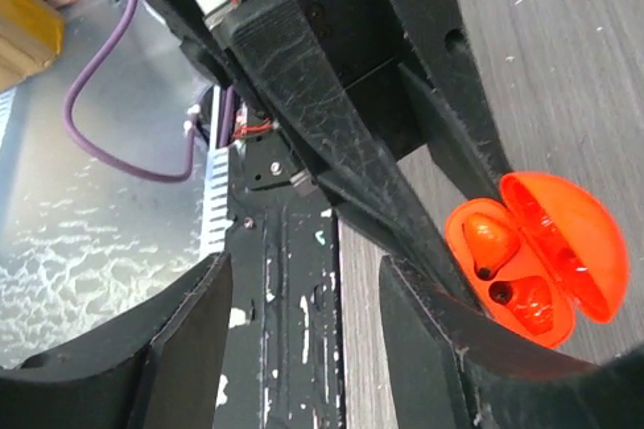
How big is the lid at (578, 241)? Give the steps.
Physical size: about 4.0 cm
Opposite edges: (535, 173), (620, 306)
Size in pixels = sqrt((620 - 535)^2 + (306 - 173)^2) = 158 px
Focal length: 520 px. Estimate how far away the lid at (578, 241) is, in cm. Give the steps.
Depth = focal length * physical size / size in pixels = 520 * 4.0 / 158 = 13.2 cm
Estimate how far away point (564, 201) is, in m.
0.137
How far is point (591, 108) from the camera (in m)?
0.362
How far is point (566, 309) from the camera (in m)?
0.145
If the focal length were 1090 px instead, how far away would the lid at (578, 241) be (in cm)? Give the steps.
Depth = focal length * physical size / size in pixels = 1090 * 4.0 / 158 = 27.6 cm
